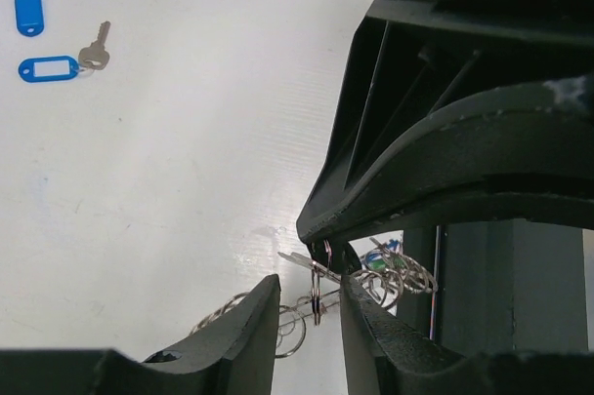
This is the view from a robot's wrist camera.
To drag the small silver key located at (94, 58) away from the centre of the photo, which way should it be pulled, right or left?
Left
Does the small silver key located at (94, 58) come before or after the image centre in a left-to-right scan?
Before
